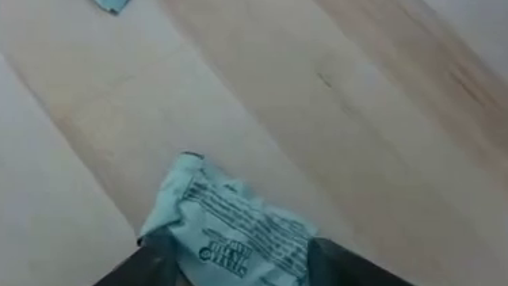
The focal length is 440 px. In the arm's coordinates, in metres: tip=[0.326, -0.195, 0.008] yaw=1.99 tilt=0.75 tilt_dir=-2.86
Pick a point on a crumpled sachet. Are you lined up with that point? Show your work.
Crumpled sachet: pixel (228, 244)
Spot straight below the gripper: (243, 257)
Error right in the picture ≈ -0.005 m
Error up in the picture ≈ 0.001 m
Picture right, in the arm's axes = (cos(yaw), sin(yaw)) = (cos(1.99), sin(1.99)) = (-0.407, 0.913)
Picture up, in the arm's axes = (-sin(yaw), cos(yaw)) = (-0.913, -0.407)
Move = error right × picture right + error up × picture up = -0.005 × (-0.407, 0.913) + 0.001 × (-0.913, -0.407) = (0.001, -0.005) m
Target = tip + move = (0.326, -0.195) + (0.001, -0.005) = (0.327, -0.200) m
Length of the move = √(0.001² + (-0.005)²) = 0.005 m
Lined up (within 0.02 m)? 0.005 < 0.02, so yes
